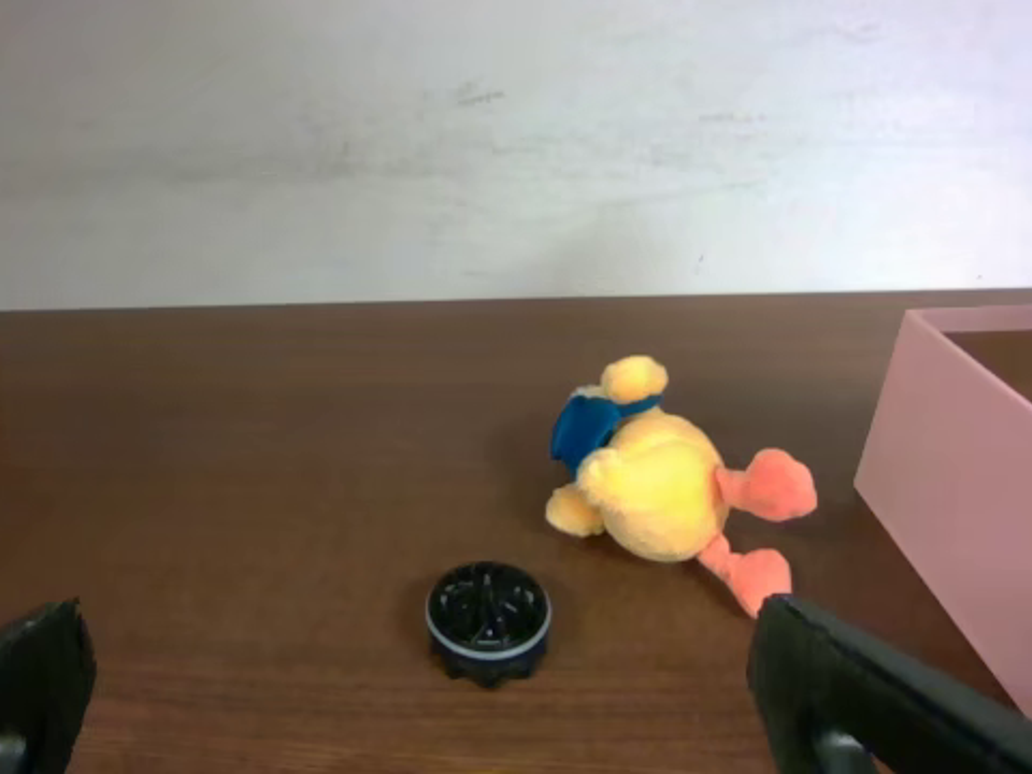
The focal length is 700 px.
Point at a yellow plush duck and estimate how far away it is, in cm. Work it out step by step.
Pixel: (654, 491)
Opposite edges: (559, 423), (773, 519)
Span in the image = √((773 − 559)² + (519 − 423)²) = 235 px
True span ≈ 10.6 cm
Depth = focal length × true span ÷ span in the image = 700 × 10.6 ÷ 235 = 31.6 cm
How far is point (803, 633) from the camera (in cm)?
8.3
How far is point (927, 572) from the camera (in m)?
0.303
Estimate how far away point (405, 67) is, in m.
0.534
